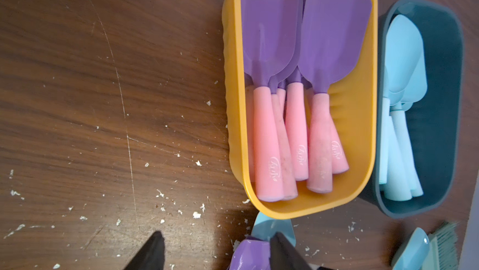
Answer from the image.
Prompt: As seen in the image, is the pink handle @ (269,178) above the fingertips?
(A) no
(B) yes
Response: B

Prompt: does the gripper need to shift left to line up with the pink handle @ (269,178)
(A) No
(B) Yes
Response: A

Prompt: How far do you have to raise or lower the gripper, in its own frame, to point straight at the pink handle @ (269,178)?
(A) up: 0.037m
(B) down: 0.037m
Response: B

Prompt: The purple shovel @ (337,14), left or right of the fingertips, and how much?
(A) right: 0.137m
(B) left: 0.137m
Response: A

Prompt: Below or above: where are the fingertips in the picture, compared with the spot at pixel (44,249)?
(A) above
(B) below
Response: A

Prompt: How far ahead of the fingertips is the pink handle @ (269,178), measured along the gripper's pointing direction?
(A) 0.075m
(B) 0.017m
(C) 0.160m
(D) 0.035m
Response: A

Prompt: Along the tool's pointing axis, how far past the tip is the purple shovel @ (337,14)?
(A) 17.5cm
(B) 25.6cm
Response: A

